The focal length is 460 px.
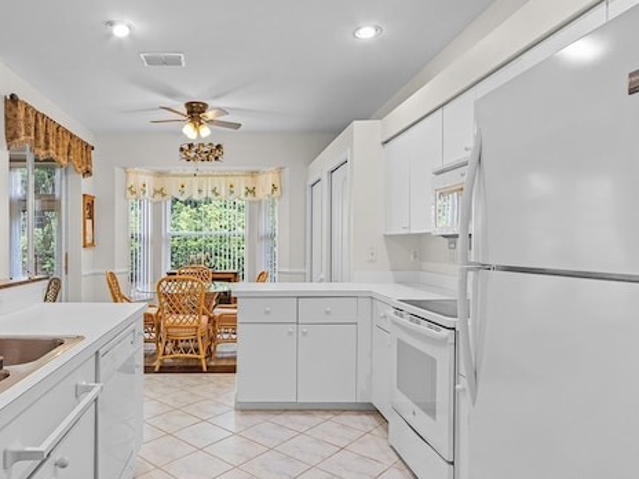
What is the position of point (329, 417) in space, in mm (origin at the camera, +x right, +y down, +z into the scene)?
(63, 1249, 3262)

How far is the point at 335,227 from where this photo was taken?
4.81m

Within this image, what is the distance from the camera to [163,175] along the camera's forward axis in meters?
6.81

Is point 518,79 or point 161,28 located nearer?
point 518,79

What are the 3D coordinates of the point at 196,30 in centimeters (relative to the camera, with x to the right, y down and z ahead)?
(-81, -137, 294)

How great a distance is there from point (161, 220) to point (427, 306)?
595 cm

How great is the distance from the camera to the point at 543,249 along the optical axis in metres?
1.16

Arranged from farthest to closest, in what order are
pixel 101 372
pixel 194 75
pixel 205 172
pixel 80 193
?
1. pixel 205 172
2. pixel 80 193
3. pixel 194 75
4. pixel 101 372

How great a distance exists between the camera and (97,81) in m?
3.84

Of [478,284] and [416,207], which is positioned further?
[416,207]

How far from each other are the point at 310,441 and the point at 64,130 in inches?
152

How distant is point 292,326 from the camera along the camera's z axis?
3318mm

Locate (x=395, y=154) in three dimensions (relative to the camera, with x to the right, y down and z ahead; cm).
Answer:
(57, -65, 357)

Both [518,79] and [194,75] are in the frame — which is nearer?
[518,79]

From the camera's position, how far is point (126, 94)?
418 cm

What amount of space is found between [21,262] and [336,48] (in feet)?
11.1

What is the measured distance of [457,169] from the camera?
2502mm

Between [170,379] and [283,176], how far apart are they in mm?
3098

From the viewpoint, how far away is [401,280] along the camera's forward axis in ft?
12.9

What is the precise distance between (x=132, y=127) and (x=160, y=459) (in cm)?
412

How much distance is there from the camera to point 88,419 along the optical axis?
1.51 meters

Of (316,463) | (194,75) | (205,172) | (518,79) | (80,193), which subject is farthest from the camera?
(205,172)

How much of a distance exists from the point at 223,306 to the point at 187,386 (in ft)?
6.26
